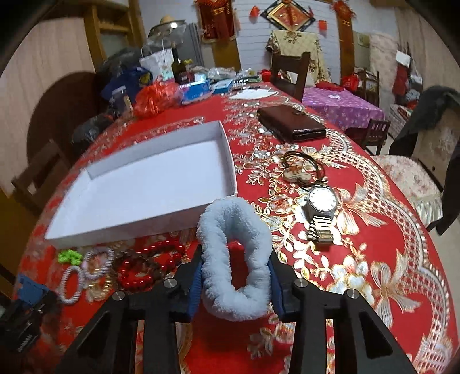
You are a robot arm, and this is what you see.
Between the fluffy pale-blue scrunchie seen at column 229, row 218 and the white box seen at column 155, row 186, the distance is 7.0 in.
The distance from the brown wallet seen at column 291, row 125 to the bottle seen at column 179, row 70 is 32.1 in.
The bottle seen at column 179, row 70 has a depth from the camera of 28.4 in.
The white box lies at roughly 9.9 in from the camera.
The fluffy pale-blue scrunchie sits 4.7 in from the camera.
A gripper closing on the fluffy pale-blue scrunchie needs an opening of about 1.5 in.
